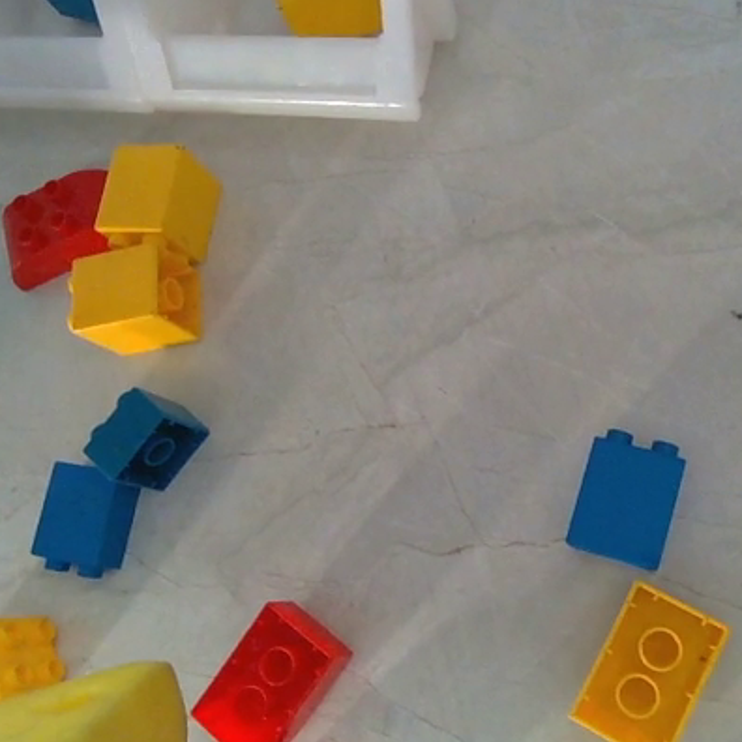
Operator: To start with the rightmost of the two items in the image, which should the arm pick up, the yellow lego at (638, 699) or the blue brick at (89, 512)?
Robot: the yellow lego
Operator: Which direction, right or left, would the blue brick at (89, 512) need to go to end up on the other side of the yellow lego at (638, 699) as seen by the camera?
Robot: right
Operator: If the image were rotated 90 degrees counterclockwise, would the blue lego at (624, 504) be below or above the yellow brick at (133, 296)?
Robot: above
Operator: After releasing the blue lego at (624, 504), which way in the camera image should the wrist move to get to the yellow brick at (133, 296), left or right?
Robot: left
